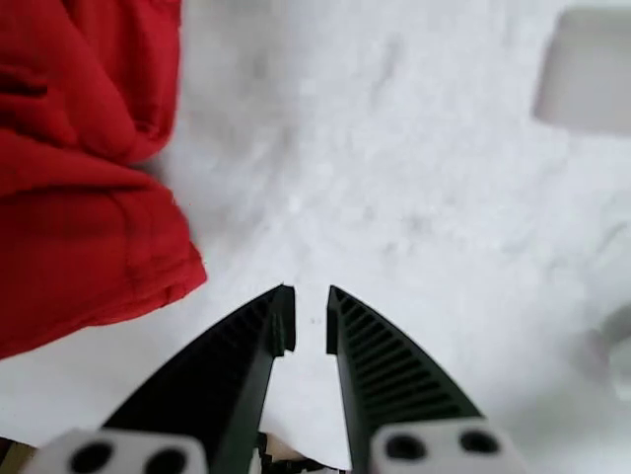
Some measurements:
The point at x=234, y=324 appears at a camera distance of 4 in.
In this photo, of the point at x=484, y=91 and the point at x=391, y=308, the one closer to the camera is the point at x=484, y=91.
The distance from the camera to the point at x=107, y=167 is 4 in.
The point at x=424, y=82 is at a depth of 5 in.
